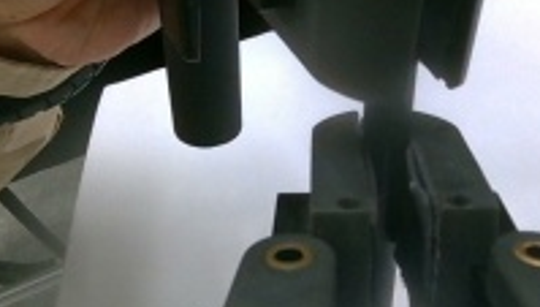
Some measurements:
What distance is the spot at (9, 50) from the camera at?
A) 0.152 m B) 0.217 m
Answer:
B) 0.217 m
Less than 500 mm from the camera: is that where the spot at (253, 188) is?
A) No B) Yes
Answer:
B) Yes
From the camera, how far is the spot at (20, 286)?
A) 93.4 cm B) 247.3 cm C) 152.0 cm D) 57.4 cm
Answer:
C) 152.0 cm
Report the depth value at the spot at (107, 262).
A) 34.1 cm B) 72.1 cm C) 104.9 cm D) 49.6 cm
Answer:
A) 34.1 cm
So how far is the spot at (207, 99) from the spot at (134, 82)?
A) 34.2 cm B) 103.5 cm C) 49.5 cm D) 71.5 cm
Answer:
A) 34.2 cm
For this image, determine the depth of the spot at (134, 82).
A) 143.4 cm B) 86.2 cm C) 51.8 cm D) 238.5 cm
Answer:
C) 51.8 cm
